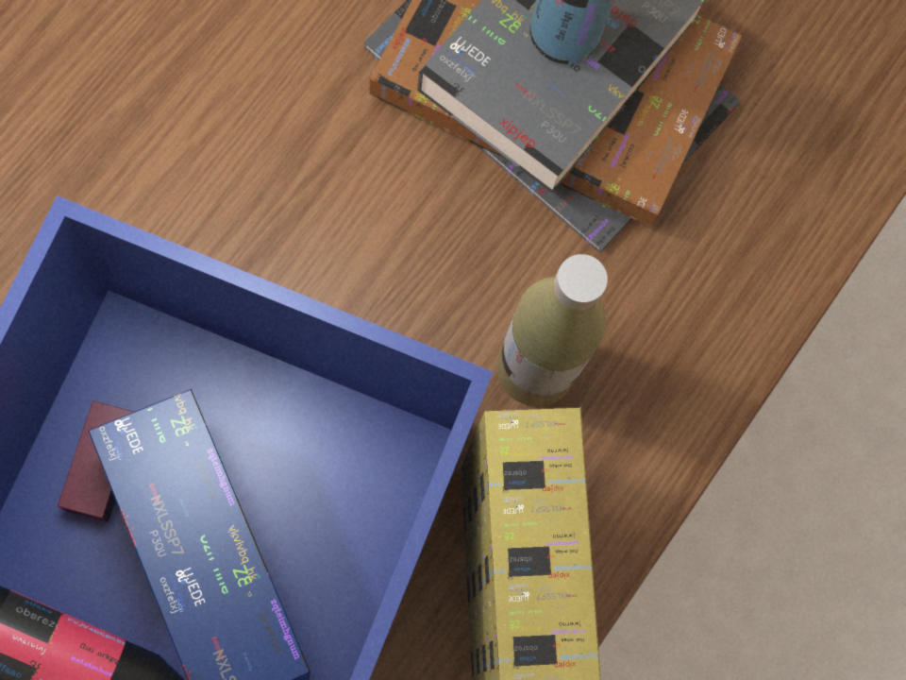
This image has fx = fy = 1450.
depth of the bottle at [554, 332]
36.4 inches

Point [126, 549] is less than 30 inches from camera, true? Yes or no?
No

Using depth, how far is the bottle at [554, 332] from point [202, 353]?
11.5 inches

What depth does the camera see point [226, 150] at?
44.0 inches

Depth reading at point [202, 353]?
42.3 inches

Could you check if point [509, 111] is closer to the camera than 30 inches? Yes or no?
No

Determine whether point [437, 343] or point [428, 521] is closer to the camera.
Point [428, 521]

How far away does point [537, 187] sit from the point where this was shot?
44.0 inches

